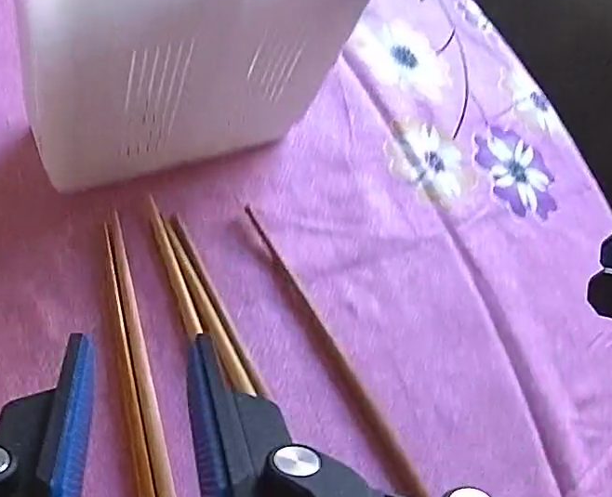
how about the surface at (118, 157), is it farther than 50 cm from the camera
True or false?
False.
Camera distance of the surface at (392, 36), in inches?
15.0
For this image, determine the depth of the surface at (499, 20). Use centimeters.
74.0
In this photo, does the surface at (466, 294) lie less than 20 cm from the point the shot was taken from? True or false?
False.
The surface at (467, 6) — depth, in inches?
17.2
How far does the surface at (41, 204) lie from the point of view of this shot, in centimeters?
24.1
